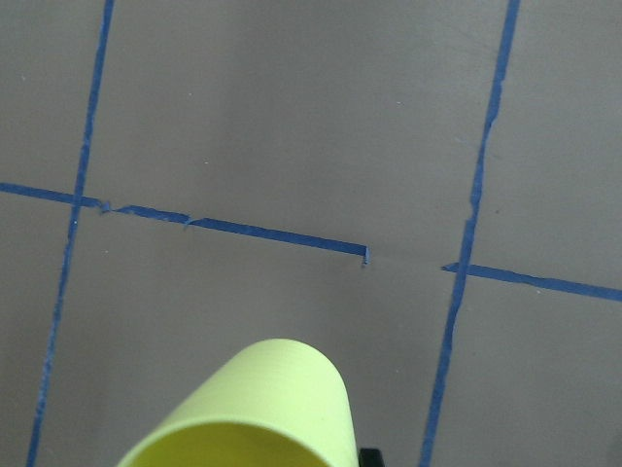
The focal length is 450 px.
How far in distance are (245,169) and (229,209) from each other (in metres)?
0.04

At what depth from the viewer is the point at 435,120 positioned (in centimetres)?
42.5

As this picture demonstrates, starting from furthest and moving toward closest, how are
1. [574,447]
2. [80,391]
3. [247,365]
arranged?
[80,391], [574,447], [247,365]

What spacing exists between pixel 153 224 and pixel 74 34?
0.720ft

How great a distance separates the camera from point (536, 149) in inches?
16.26

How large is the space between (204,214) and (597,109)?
15.02 inches

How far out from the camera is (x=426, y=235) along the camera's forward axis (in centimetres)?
42.5

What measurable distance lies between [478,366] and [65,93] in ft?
1.63

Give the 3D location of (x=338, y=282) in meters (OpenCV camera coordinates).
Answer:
(0.026, 0.049, 0.434)

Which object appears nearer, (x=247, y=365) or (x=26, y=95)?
(x=247, y=365)

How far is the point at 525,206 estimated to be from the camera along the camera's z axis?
414 mm

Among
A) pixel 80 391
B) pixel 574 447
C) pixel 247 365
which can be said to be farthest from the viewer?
pixel 80 391

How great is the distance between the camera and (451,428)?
0.42 metres

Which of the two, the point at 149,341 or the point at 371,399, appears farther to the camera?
the point at 149,341

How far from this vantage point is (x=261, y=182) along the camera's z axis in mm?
445

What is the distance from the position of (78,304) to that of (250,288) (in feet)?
0.60

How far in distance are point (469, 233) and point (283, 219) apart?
0.18 metres

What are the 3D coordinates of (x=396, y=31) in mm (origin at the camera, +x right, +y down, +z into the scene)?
(80, -192, 430)

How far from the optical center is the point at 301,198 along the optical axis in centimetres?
44.0

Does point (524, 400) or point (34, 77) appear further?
point (34, 77)

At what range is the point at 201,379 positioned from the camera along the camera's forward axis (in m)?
0.45

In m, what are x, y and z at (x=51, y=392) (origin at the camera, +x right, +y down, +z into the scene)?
(-0.274, 0.168, 0.470)

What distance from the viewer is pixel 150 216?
459 millimetres
